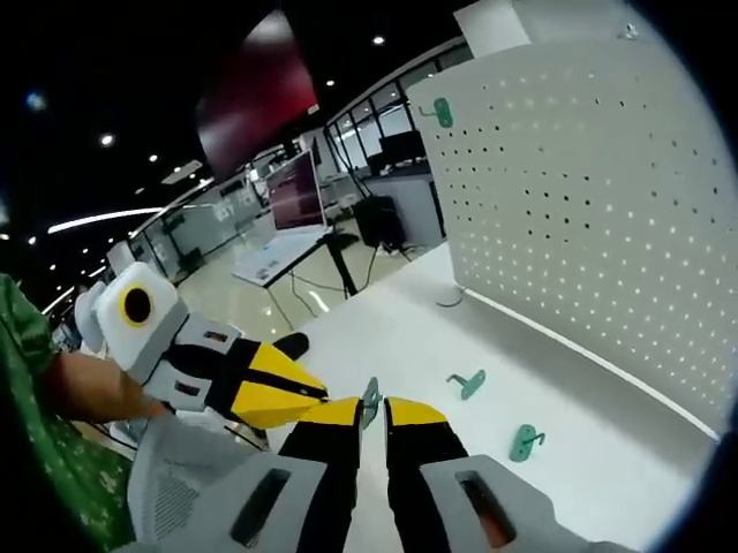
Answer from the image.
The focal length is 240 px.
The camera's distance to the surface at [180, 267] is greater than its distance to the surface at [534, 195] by 446.1 cm.
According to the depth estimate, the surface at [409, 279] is 54.4 cm from the camera.
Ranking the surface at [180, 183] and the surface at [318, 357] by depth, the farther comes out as the surface at [180, 183].
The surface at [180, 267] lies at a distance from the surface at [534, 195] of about 669.6 cm.
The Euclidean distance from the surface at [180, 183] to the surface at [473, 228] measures 660.3 cm.
